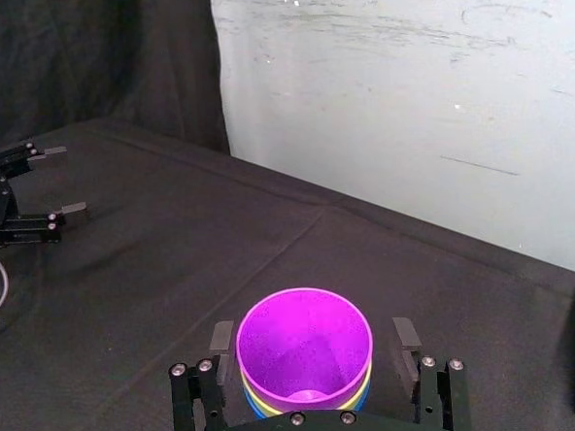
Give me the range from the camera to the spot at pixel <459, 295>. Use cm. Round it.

33 cm

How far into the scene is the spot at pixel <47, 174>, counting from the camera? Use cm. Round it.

58 cm

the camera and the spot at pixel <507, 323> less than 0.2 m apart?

No

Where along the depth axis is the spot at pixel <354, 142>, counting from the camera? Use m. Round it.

0.75 m

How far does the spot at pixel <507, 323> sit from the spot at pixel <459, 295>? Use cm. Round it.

4 cm

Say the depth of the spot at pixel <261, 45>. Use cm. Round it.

79 cm

